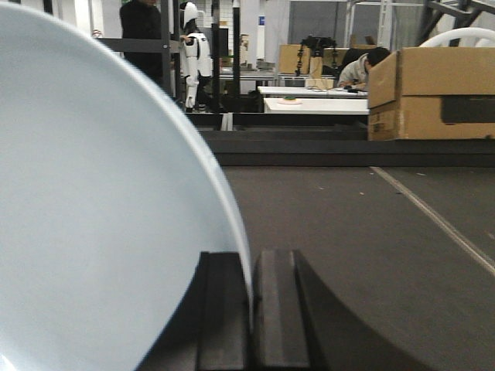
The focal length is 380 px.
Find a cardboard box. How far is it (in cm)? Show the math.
Position in the image: (430, 93)
Opposite edges: (431, 48), (431, 138)
Apparent span = 138 - 48 = 90 px
Physical span ≈ 25.0 cm
Distance = focal length · physical span / apparent span = 380 · 25.0 / 90 = 105.6 cm
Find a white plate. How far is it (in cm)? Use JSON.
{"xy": [116, 195], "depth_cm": 13.6}
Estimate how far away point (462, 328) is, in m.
0.48
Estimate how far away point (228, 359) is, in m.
0.07
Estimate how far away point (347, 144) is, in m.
1.12
